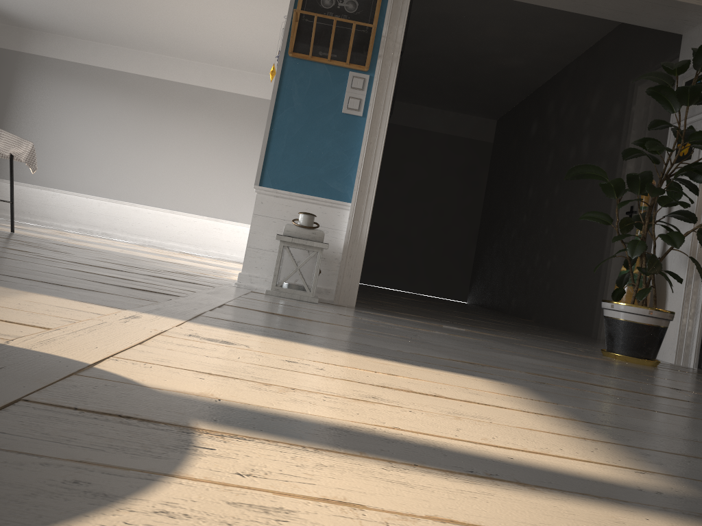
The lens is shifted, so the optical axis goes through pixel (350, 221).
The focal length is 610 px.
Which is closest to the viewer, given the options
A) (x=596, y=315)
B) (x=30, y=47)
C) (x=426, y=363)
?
(x=426, y=363)

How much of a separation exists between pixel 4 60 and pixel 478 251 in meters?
8.00

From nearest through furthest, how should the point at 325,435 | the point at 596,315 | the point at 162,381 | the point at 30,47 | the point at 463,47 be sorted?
the point at 325,435
the point at 162,381
the point at 596,315
the point at 463,47
the point at 30,47

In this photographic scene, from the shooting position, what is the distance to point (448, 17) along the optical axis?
6405mm

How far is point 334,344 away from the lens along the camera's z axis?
67.4 inches

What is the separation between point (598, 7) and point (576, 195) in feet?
8.08

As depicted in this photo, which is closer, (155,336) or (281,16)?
(155,336)

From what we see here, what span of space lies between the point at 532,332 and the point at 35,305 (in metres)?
3.54

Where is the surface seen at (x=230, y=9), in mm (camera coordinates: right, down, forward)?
(-1453, -2543, 7281)

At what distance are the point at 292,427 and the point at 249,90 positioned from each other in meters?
9.32

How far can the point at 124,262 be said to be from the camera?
148 inches

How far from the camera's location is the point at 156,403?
0.80m

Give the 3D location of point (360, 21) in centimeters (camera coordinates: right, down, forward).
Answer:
(6, -122, 368)

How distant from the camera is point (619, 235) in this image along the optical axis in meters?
3.33

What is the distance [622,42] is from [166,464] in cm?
613

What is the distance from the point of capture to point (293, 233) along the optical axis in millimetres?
3268

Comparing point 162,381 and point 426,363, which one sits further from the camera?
point 426,363

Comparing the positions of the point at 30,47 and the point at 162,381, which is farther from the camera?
the point at 30,47

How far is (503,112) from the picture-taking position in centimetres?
939

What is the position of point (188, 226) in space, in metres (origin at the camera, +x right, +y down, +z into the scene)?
(-2.54, 0.07, 9.49)

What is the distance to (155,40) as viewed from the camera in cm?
897

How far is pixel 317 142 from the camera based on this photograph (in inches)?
143

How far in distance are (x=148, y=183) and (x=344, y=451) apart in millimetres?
9354
